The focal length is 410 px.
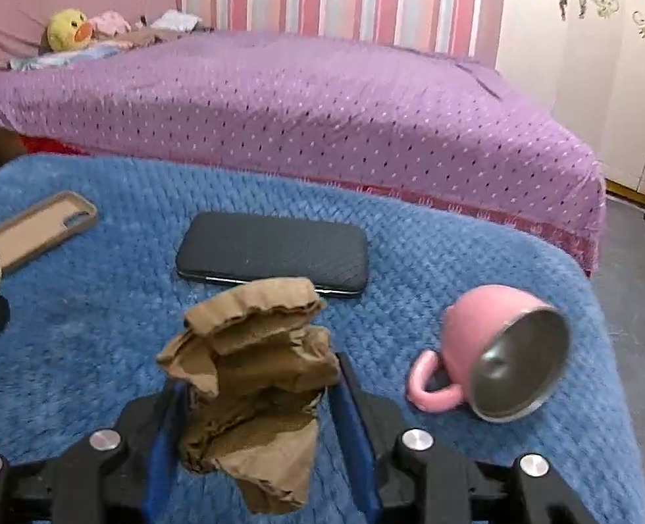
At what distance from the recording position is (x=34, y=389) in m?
0.203

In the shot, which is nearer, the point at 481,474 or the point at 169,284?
the point at 481,474

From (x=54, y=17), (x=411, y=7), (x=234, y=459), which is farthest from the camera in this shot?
(x=411, y=7)

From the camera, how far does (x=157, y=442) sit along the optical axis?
73mm

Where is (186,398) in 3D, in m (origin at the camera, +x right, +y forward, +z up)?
(-0.034, 0.095, -0.035)

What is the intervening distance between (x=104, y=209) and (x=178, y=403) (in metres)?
0.337

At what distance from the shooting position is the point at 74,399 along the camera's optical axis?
205 mm

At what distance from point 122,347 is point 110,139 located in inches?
37.40

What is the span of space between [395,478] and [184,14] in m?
3.088

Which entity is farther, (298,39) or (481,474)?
(298,39)

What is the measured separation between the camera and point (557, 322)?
0.217 m

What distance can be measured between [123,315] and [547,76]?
234.5 centimetres

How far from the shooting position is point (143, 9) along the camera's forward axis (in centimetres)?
206.4

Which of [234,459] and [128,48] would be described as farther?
[128,48]

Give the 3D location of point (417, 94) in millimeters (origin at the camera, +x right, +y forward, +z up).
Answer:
(256, 965, 425)

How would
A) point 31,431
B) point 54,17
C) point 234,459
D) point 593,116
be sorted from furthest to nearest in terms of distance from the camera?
1. point 593,116
2. point 54,17
3. point 31,431
4. point 234,459

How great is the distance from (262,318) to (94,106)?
44.35 inches

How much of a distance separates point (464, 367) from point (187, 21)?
2.833 m

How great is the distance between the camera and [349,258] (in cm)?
32.4

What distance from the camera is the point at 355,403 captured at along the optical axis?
91 mm

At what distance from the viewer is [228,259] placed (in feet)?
1.025

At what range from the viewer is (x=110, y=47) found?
150.2cm

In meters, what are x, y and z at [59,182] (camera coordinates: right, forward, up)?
(-0.300, 0.390, 0.093)
